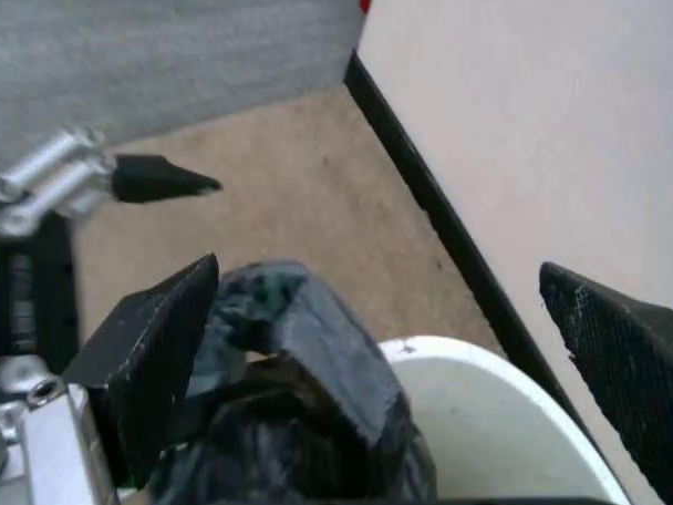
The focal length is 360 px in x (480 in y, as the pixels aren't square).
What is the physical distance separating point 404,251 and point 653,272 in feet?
1.027

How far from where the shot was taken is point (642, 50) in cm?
35.2

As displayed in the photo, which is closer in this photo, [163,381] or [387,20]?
[163,381]

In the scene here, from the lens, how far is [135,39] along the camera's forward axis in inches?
23.78

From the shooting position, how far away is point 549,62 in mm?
422

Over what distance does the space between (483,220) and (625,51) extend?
0.232m

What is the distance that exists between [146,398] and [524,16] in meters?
0.505

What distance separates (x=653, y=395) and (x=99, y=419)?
0.113m

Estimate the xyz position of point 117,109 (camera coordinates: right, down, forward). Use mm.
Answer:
(-331, -163, 540)

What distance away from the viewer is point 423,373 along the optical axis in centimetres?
23.0

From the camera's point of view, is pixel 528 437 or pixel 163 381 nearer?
pixel 163 381

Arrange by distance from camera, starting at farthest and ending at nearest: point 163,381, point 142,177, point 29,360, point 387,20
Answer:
point 387,20, point 142,177, point 29,360, point 163,381

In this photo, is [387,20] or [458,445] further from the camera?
[387,20]

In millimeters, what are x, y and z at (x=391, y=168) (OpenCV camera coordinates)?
(101, -116, 664)

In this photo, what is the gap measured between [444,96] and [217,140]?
1.182ft

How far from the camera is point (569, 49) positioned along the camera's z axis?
0.402 meters

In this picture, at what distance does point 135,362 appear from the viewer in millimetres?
72

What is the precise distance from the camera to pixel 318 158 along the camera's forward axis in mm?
627

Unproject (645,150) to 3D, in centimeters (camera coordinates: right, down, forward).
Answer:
(31.9, -7.9, 36.8)

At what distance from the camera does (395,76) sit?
62.7 cm

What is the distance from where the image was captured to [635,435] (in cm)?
8.2

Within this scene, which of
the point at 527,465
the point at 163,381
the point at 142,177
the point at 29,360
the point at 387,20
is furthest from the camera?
the point at 387,20

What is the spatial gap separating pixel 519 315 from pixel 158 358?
559 mm
